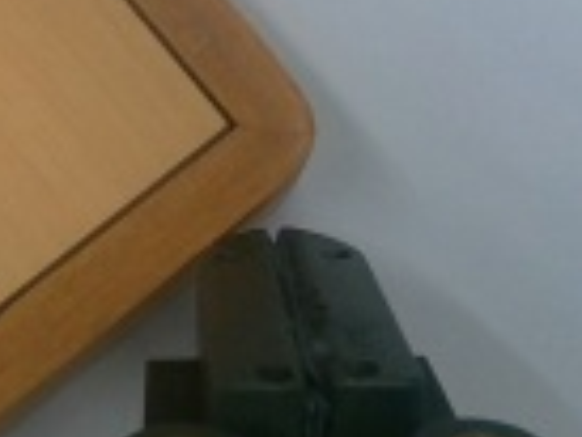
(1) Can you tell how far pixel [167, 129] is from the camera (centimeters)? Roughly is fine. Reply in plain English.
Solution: Relative to the camera, pixel [167, 129] sits at a depth of 14 cm.
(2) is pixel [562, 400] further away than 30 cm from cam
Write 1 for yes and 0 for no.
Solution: 0
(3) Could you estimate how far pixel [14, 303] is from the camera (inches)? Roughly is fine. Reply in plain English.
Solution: Pixel [14, 303] is at a depth of 5 in.
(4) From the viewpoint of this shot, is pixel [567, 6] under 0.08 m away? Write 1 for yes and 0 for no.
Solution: 0
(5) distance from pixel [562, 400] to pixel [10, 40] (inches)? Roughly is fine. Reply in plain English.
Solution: Measured point to point, pixel [562, 400] and pixel [10, 40] are 4 in apart.
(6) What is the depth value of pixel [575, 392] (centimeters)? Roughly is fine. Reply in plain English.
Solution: The range from the camera to pixel [575, 392] is 14 cm.
